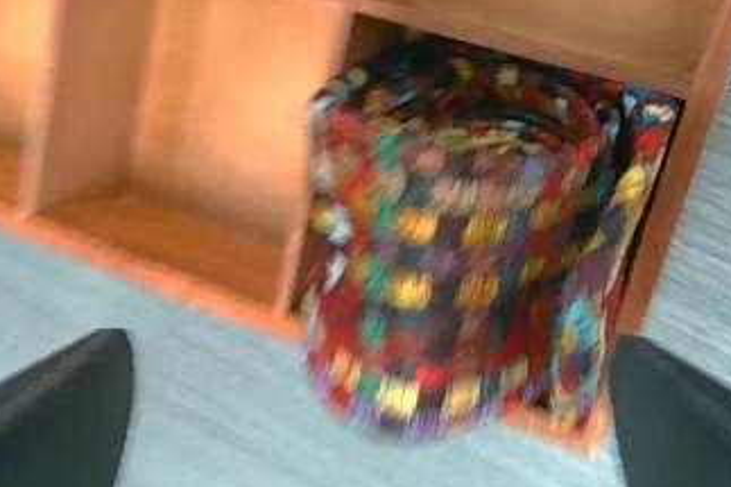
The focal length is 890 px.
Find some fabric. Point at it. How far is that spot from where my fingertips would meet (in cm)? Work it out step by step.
Where the fingertips would meet: at (366, 350), depth ≈ 14.9 cm
Fabric: at (483, 177), depth ≈ 16.0 cm
Forward = object depth − fingertip depth = 16.0 − 14.9 = 1.1 cm
Right of the fingertips ≈ 2.1 cm
Down from the fingertips ≈ -3.0 cm
Distance = √(forward² + right² + down²) = √(1.1² + 2.1² + (-3.0)²) = 3.8 cm
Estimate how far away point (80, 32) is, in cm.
24.8
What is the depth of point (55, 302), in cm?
31.9
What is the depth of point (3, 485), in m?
0.100
